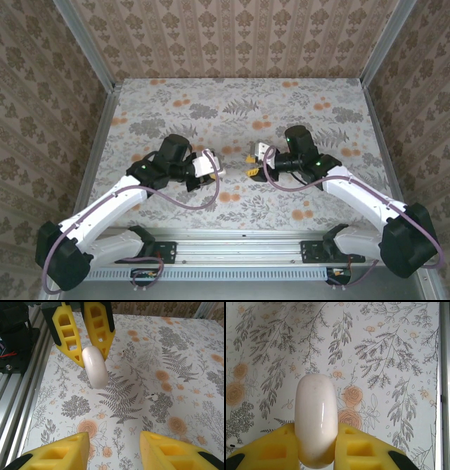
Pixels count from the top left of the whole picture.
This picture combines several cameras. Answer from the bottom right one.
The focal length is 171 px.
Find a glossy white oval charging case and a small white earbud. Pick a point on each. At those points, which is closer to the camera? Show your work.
Glossy white oval charging case: at (317, 421), depth ≈ 7.3 cm
Small white earbud: at (232, 442), depth ≈ 25.5 cm
Compare the depths: 7.3 < 25.5
Closer to the camera: glossy white oval charging case
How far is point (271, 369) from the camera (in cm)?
29.6
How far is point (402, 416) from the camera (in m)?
0.23
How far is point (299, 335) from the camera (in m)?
0.31
